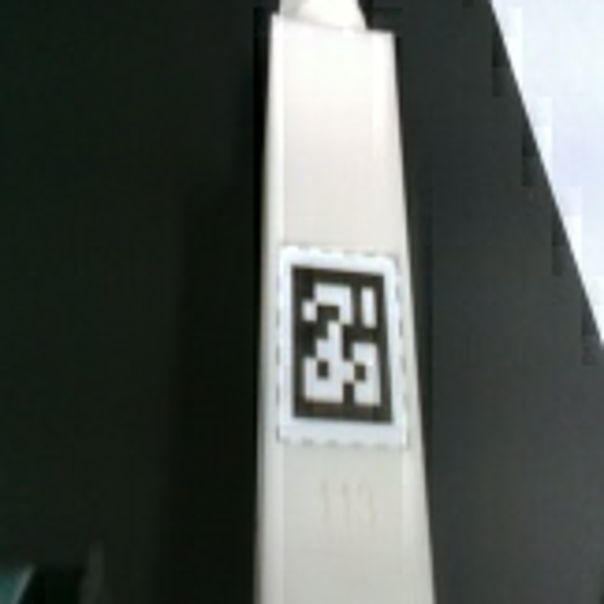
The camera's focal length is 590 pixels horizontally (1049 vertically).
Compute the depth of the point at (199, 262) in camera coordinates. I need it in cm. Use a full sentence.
Seen from the camera, the point at (199, 262) lies at a depth of 15.6 cm.
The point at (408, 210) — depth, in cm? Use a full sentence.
The z-distance from the camera to the point at (408, 210) is 16.9 cm.
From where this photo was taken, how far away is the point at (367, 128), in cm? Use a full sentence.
The point at (367, 128) has a depth from the camera of 13.6 cm.
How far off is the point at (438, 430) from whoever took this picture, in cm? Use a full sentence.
In camera coordinates, the point at (438, 430) has a depth of 14.8 cm.
